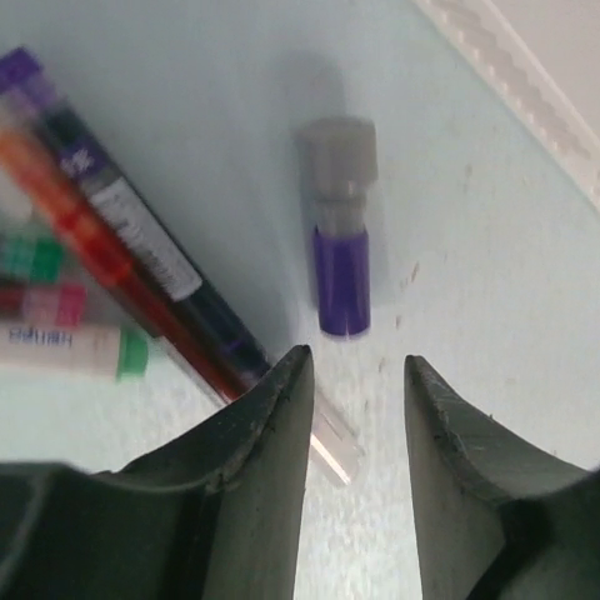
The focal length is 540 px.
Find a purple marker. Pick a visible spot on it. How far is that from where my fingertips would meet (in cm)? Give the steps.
Where the fingertips would meet: pixel (354, 366), depth ≈ 14.9 cm
Purple marker: pixel (340, 138), depth ≈ 12.5 cm
Ahead = object depth - fingertip depth = 12.5 - 14.9 = -2.4 cm
Right of the fingertips ≈ -0.3 cm
Down from the fingertips ≈ -5.6 cm
Total distance = √(ahead² + right² + down²) = √((-2.4)² + (-0.3)² + (-5.6)²) = 6.1 cm
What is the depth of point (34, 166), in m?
0.106
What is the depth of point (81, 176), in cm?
10.9
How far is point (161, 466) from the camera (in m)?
0.074
